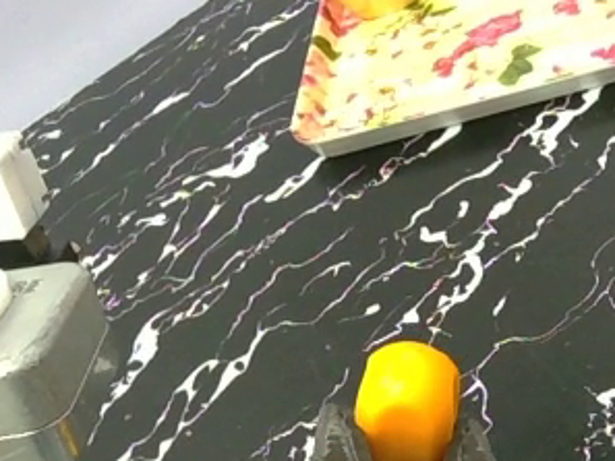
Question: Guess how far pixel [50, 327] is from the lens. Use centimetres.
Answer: I'd estimate 15.0 centimetres.

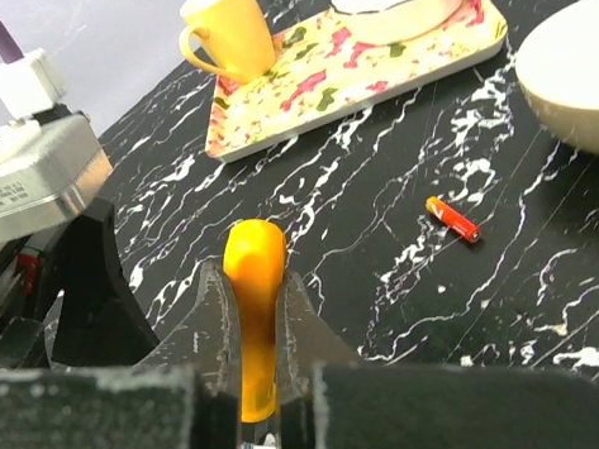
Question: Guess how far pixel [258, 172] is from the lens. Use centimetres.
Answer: I'd estimate 46.3 centimetres.

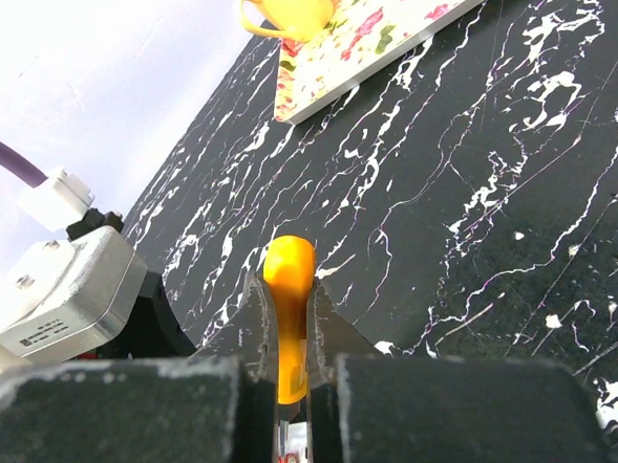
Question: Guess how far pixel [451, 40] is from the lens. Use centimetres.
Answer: I'd estimate 32.7 centimetres.

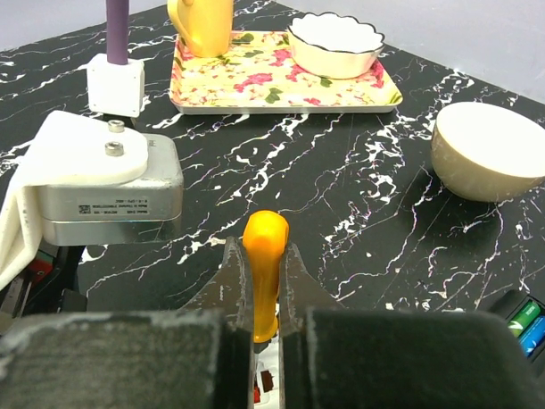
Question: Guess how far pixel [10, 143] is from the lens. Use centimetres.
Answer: I'd estimate 36.6 centimetres.

